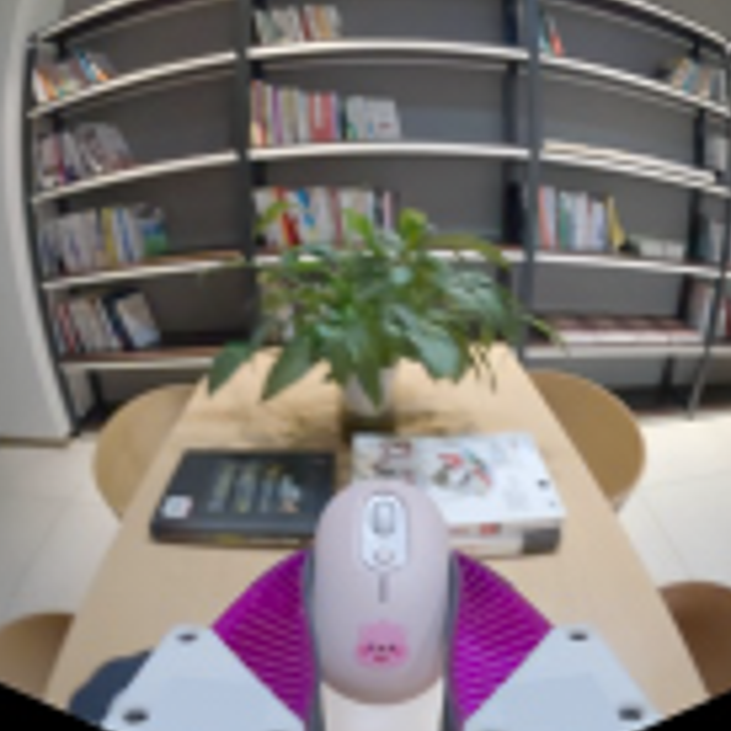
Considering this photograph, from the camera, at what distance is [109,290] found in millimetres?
2152

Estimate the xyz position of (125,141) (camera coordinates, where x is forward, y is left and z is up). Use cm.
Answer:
(182.7, 115.0, 107.7)

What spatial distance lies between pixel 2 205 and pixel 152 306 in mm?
987

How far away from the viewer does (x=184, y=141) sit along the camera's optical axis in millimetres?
1850

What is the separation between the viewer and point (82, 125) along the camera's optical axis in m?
1.636

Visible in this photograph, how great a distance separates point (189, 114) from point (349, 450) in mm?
1833

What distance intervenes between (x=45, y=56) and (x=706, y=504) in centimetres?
379.4

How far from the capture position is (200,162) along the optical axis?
1.639m

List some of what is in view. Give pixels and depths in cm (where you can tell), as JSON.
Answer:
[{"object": "long light wooden table", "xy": [568, 568], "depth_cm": 49.4}, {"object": "pale pink-and-white computer mouse", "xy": [376, 589]}, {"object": "leafy green potted plant", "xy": [376, 306], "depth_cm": 59.1}, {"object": "dark book", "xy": [237, 493], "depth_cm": 60.6}, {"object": "pale printed magazine", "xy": [461, 488], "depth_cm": 57.4}]

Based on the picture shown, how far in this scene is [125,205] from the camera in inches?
78.04

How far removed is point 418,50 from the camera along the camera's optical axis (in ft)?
4.858

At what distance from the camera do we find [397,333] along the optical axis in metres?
0.575

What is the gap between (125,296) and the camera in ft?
6.688

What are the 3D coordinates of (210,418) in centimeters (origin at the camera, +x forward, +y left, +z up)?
(84.6, 29.2, -9.9)

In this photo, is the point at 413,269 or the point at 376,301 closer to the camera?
the point at 376,301

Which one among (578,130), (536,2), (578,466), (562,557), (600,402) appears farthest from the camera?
(578,130)

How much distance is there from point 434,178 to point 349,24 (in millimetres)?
835

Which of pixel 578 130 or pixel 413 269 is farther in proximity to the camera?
pixel 578 130
